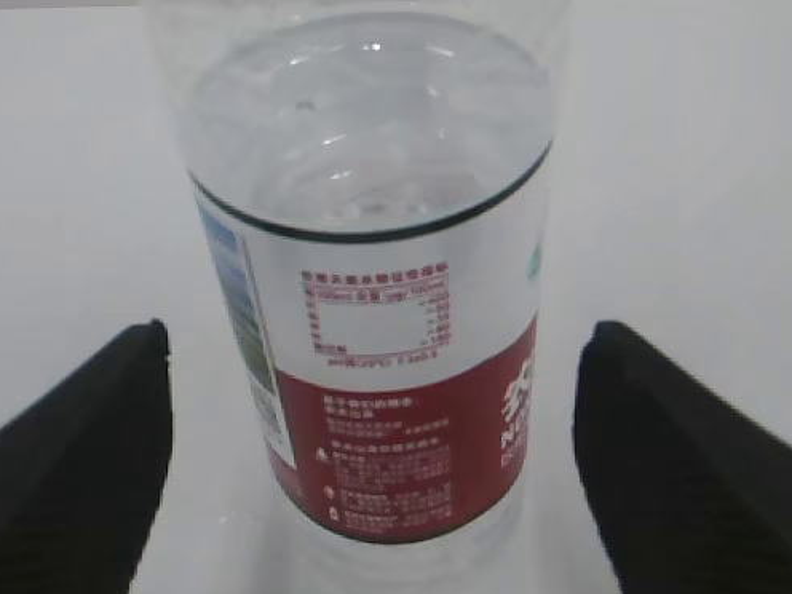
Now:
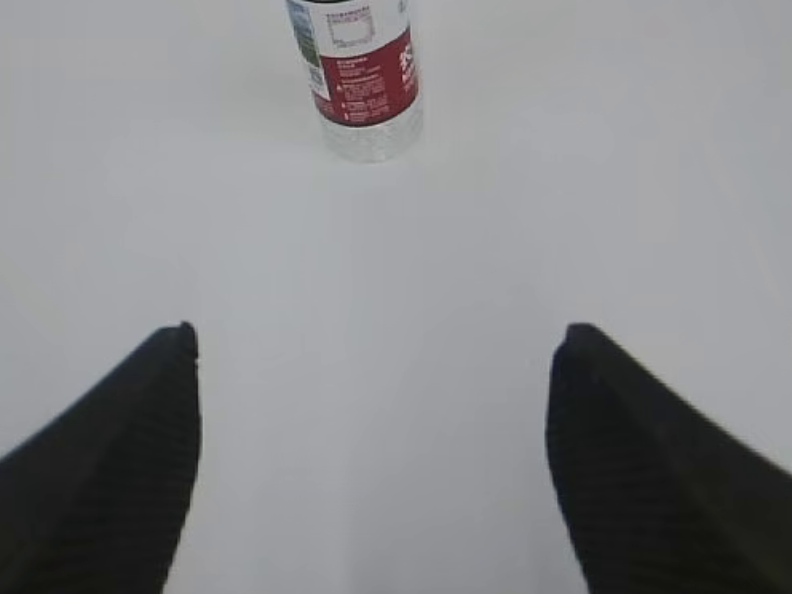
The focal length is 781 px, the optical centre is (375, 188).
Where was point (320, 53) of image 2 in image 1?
[276, 364]
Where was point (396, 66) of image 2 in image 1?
[493, 415]
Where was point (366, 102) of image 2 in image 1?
[393, 499]
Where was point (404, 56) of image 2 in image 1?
[517, 387]
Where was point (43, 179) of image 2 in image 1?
out of view
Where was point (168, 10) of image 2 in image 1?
[65, 170]
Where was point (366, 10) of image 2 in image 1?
[434, 275]
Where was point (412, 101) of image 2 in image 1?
[511, 485]
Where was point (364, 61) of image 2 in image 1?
[405, 407]
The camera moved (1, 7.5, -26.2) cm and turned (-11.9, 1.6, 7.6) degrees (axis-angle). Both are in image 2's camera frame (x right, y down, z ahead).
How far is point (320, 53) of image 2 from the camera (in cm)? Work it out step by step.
In image 1: (276, 364)
Lens distortion: small
Without the rotation = (276, 364) rotated by (11.9, -1.6, -7.6) degrees = (270, 212)
Disparity in y = 212 - 53 = 159 px
Pixels from centre = 212 - 188 = 24 px
Depth = (focal length * move down - pixels from centre * move ahead) / disparity = (781 * 7.5 - 24 * (-26.2)) / 159 = (5857.5 - (-628.8)) / 159 = 6486.3 / 159 = 40.8 cm
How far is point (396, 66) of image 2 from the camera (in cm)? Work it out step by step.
In image 1: (493, 415)
Lens distortion: small
Without the rotation = (493, 415) rotated by (11.9, -1.6, -7.6) degrees = (484, 231)
Disparity in y = 231 - 66 = 165 px
Pixels from centre = 231 - 188 = 43 px
Depth = (focal length * move down - pixels from centre * move ahead) / disparity = (781 * 7.5 - 43 * (-26.2)) / 165 = (5857.5 - (-1126.6)) / 165 = 6984.1 / 165 = 42.3 cm
